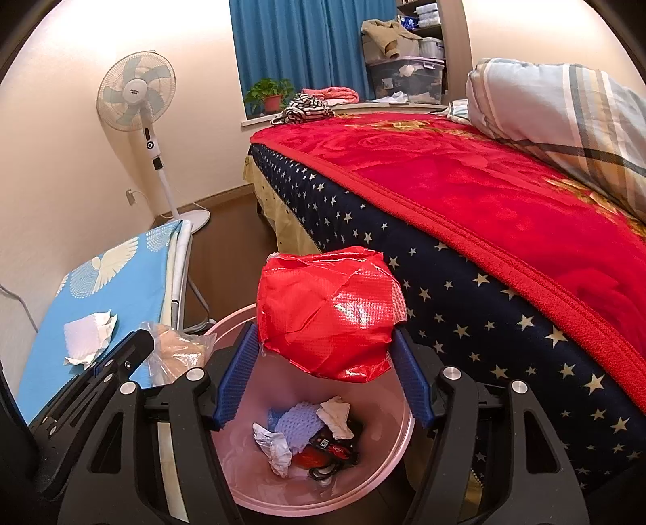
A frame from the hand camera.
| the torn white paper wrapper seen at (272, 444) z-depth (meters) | 0.301 |
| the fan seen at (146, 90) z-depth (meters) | 0.724 |
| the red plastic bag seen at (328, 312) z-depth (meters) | 0.106 |
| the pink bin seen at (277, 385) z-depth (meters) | 0.380 |
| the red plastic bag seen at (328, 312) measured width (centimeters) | 7.1 |
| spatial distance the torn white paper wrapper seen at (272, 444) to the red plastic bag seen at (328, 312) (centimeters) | 32.7 |
